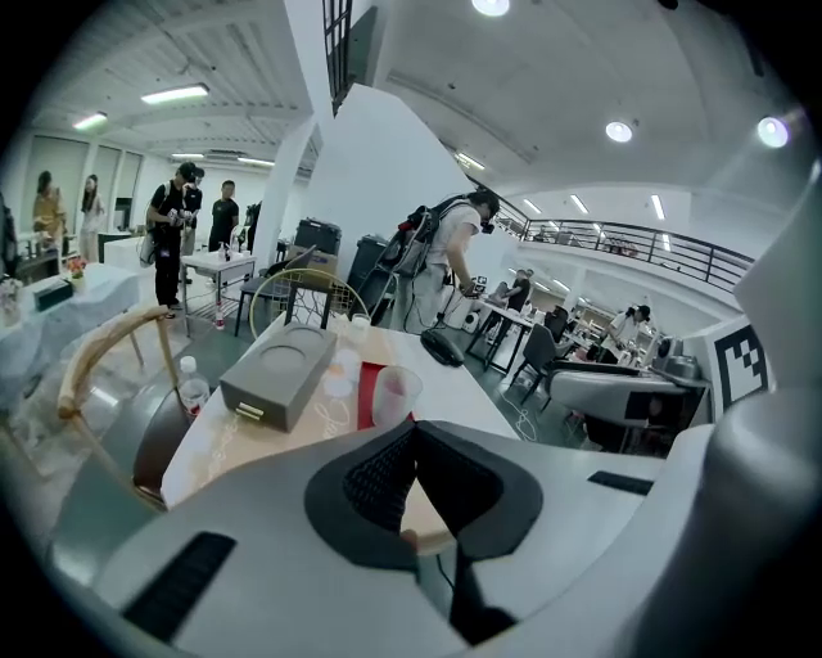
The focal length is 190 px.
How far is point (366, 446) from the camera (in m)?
0.076
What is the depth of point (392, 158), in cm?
243.1
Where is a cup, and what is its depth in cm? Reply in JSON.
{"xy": [398, 387], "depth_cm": 33.3}
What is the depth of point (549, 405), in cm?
193.4
